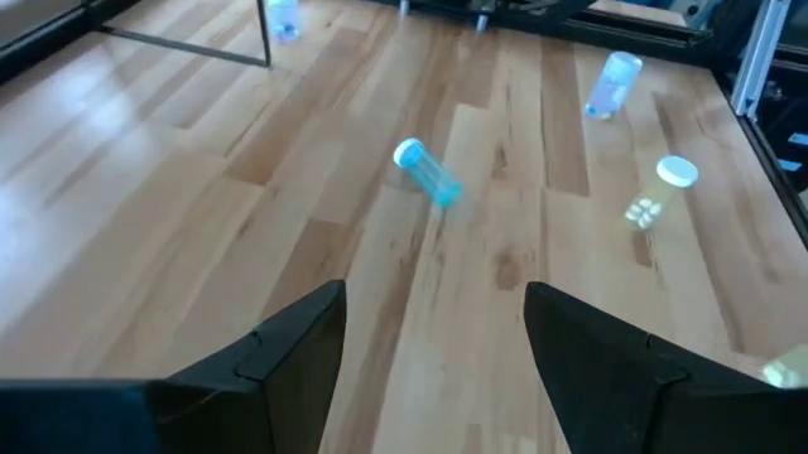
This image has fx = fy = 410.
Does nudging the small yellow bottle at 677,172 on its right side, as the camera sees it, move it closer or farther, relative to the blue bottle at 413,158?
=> Closer
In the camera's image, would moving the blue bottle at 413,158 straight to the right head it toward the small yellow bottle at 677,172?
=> Yes
